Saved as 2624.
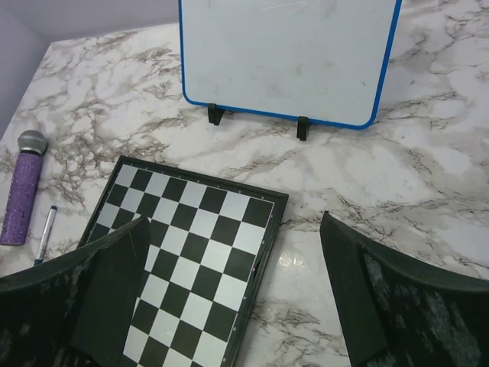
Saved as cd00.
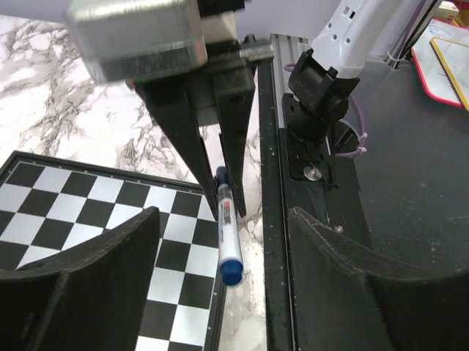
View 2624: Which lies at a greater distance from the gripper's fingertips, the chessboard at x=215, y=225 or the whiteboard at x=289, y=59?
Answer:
the whiteboard
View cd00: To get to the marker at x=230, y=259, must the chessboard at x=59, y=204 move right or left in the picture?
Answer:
right
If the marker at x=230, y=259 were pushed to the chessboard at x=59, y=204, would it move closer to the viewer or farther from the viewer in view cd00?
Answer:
farther
